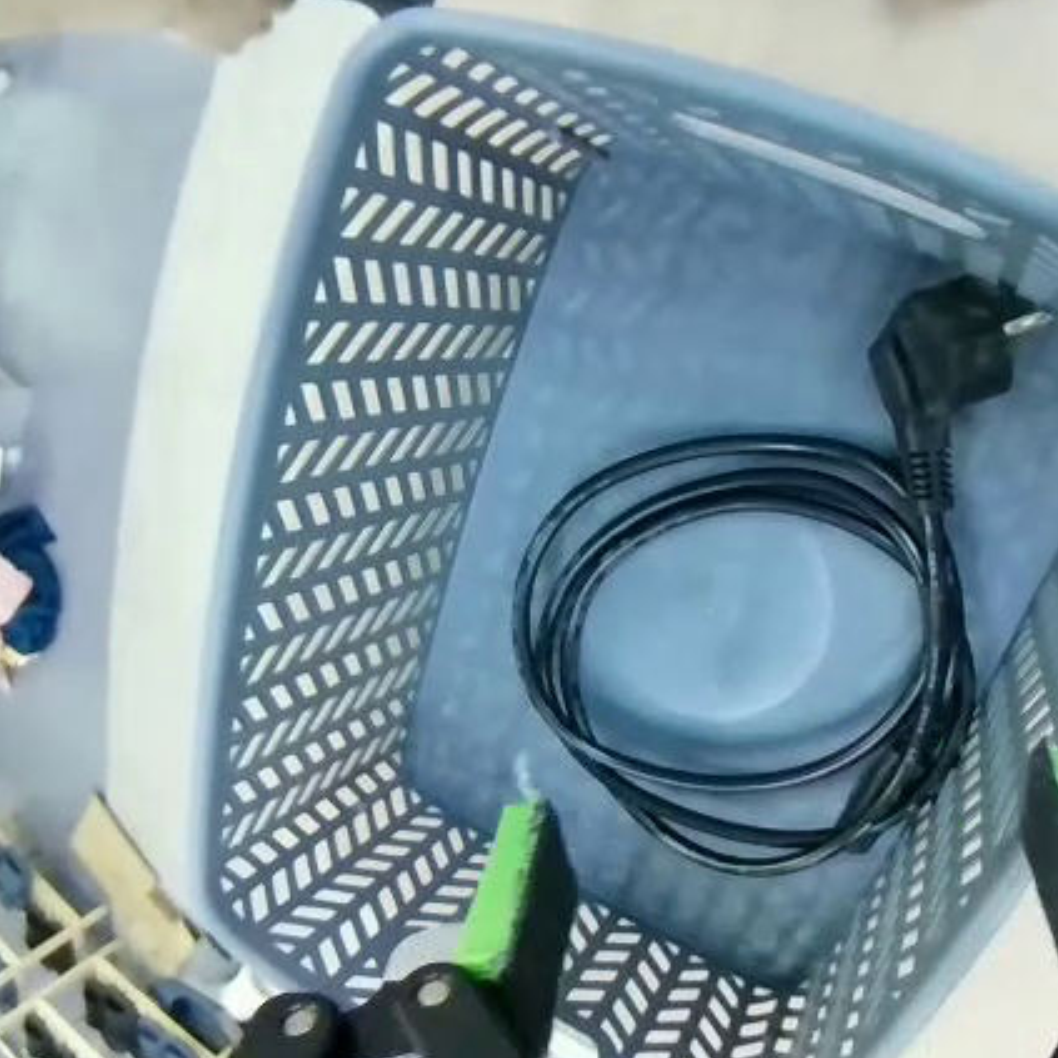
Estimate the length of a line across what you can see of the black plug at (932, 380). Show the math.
True size ≈ 3.4 cm
Endpoints: (872, 350), (975, 402)
Size in the image = √((975 − 872)² + (402 − 350)²) = 115 px
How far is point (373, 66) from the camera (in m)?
0.187
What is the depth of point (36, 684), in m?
2.092
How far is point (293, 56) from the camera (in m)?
1.342
